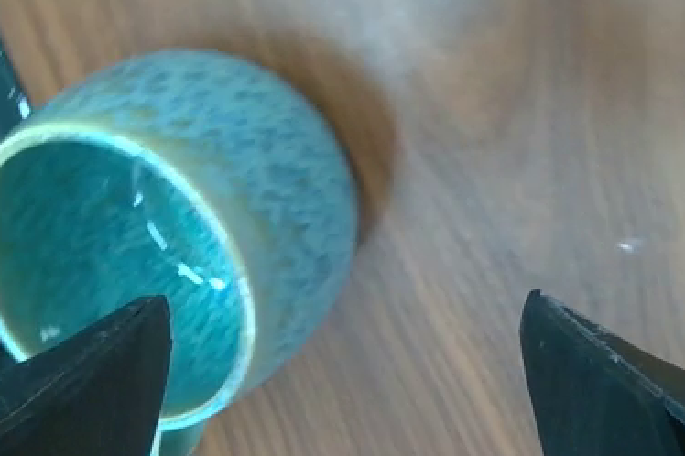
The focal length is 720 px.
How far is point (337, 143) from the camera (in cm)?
23.1
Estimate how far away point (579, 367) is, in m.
0.109
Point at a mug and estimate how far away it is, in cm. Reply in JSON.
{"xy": [178, 176], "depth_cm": 17.2}
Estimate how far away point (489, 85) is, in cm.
22.6
